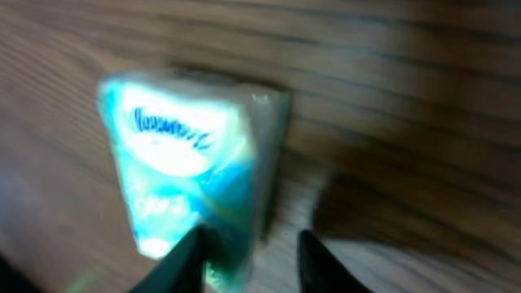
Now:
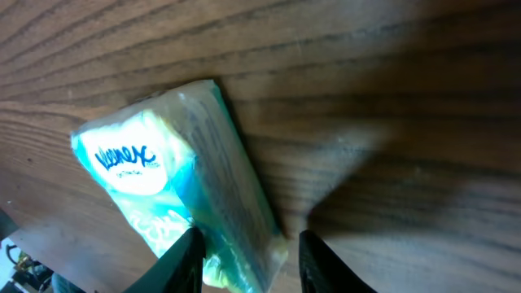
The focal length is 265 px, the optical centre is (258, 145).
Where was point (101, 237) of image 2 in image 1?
[44, 185]
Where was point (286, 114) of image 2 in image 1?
[334, 142]
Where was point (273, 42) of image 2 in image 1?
[355, 80]
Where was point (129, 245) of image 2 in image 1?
[79, 203]
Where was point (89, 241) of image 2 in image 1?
[24, 184]
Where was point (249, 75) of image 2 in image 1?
[317, 96]
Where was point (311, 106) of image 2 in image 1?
[361, 144]
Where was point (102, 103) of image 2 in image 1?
[135, 58]
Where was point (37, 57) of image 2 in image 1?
out of view
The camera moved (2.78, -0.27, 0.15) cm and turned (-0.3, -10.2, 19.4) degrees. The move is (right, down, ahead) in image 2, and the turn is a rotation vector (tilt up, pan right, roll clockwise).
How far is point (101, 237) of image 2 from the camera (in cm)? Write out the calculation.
Match in image 1: (44, 185)
Lens distortion: small
With the camera's turn undone = (44, 185) rotated by (0.3, 10.2, -19.4) degrees = (134, 233)
Shift in x = 134 − 101 = 33 px
Pixels from centre = 134 − 258 = -124 px
Depth = (focal length × move right − pixels from centre × move ahead) ÷ shift = (265 × 2.78 − (-124) × 0.15) ÷ 33 = (736.7 − (-18.6)) ÷ 33 = 755.3 ÷ 33 = 22.9 cm
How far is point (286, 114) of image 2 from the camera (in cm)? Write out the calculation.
Match in image 1: (334, 142)
Lens distortion: small
With the camera's turn undone = (334, 142) rotated by (0.3, 10.2, -19.4) degrees = (381, 105)
Shift in x = 381 − 286 = 95 px
Pixels from centre = 381 − 258 = 123 px
Depth = (focal length × move right − pixels from centre × move ahead) ÷ shift = (265 × 2.78 − 123 × 0.15) ÷ 95 = (736.7 − 18.45) ÷ 95 = 718.25 ÷ 95 = 7.6 cm
